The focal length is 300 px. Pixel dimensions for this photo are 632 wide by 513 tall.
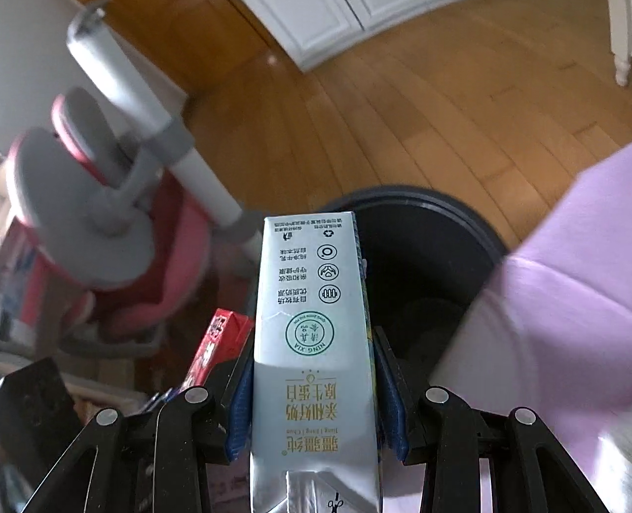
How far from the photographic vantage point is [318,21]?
131.5cm

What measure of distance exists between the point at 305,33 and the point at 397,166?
1.116 meters

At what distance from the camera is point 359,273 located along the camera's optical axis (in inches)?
4.41

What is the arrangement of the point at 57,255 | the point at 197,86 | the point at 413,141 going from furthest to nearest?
the point at 197,86 > the point at 413,141 > the point at 57,255

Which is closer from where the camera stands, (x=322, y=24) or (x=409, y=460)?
(x=409, y=460)

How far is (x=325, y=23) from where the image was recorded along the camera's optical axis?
1.332 m

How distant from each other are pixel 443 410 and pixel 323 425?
37 millimetres

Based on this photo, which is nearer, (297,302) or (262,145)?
(297,302)

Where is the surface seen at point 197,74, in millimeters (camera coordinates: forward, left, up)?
(2422, 1131, 1775)

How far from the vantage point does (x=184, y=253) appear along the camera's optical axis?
2.079 feet

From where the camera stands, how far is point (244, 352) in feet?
0.334

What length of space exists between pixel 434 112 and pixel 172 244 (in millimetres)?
911

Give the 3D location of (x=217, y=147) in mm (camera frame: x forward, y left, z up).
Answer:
(1698, 587, 663)

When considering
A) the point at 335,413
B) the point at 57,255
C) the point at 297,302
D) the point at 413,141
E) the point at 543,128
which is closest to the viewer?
the point at 335,413

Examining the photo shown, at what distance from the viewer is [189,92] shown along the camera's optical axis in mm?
2560

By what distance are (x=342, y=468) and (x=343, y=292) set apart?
6.0 cm

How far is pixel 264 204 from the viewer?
45.98 inches

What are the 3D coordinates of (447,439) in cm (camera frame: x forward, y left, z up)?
(6.0, -3.2, -4.4)

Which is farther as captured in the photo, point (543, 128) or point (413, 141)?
point (413, 141)

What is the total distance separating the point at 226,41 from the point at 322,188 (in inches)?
89.72

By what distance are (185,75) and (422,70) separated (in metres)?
2.383

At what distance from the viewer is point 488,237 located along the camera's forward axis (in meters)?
0.208

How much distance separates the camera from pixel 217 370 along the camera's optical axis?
0.094 meters
